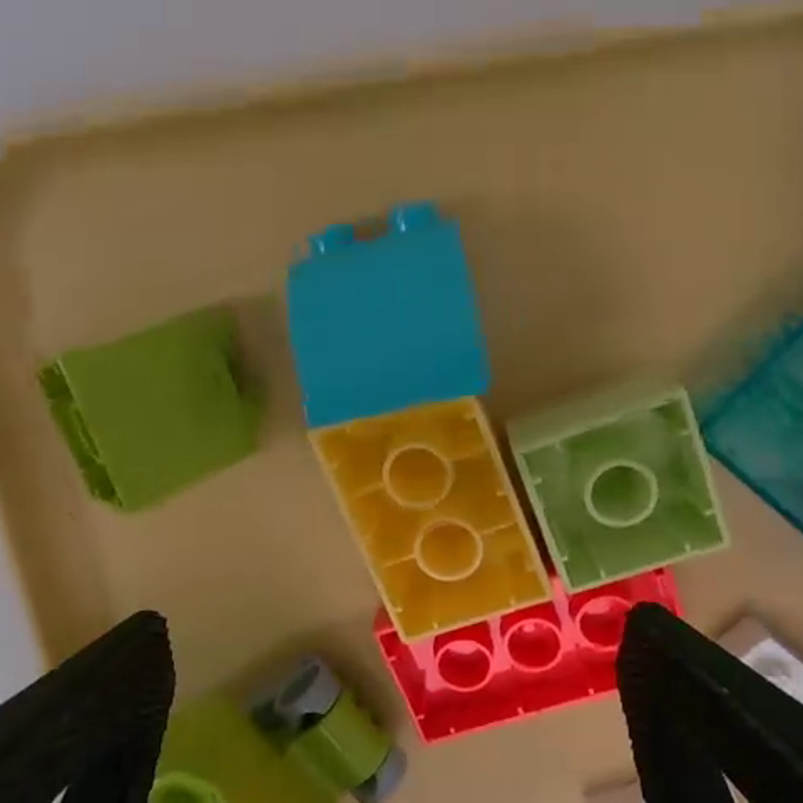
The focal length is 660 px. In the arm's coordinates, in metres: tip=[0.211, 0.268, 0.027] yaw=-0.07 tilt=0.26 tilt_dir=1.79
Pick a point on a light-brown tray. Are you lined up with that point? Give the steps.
Light-brown tray: pixel (181, 149)
Spot straight below the gripper: (411, 536)
Gap right in the picture: about -0.050 m
Gap up in the picture: about 0.079 m
Picture right, in the arm's axes = (cos(yaw), sin(yaw)) = (cos(-0.07), sin(-0.07)) = (0.998, -0.070)
Picture up, in the arm's axes = (-sin(yaw), cos(yaw)) = (0.070, 0.998)
Move = gap right * picture right + gap up * picture up = -0.050 * (0.998, -0.070) + 0.079 * (0.070, 0.998) = (-0.044, 0.082) m
Target = tip + move = (0.211, 0.268) + (-0.044, 0.082) = (0.167, 0.350) m
Distance to move = sqrt((-0.044)^2 + 0.082^2) = 0.093 m
Lined up (within 0.02 m)? 0.093 >= 0.02, so no
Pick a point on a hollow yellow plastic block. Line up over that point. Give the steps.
Hollow yellow plastic block: pixel (412, 474)
Spot straight below the gripper: (411, 536)
Gap right in the picture: about 0.000 m
Gap up in the picture: about 0.013 m
Picture right, in the arm's axes = (cos(yaw), sin(yaw)) = (cos(-0.07), sin(-0.07)) = (0.998, -0.070)
Picture up, in the arm's axes = (-sin(yaw), cos(yaw)) = (0.070, 0.998)
Move = gap right * picture right + gap up * picture up = 0.000 * (0.998, -0.070) + 0.013 * (0.070, 0.998) = (0.001, 0.013) m
Target = tip + move = (0.211, 0.268) + (0.001, 0.013) = (0.212, 0.281) m
Distance to move = sqrt(0.001^2 + 0.013^2) = 0.013 m
Already lined up (within 0.02 m)? 0.013 < 0.02, so yes
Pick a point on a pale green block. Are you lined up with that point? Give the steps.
Pale green block: pixel (576, 464)
Spot straight below the gripper: (411, 536)
Gap right in the picture: about 0.033 m
Gap up in the picture: about 0.014 m
Picture right, in the arm's axes = (cos(yaw), sin(yaw)) = (cos(-0.07), sin(-0.07)) = (0.998, -0.070)
Picture up, in the arm's axes = (-sin(yaw), cos(yaw)) = (0.070, 0.998)
Move = gap right * picture right + gap up * picture up = 0.033 * (0.998, -0.070) + 0.014 * (0.070, 0.998) = (0.034, 0.012) m
Target = tip + move = (0.211, 0.268) + (0.034, 0.012) = (0.245, 0.280) m
Distance to move = sqrt(0.034^2 + 0.012^2) = 0.036 m
Lined up (within 0.02 m)? 0.036 >= 0.02, so no
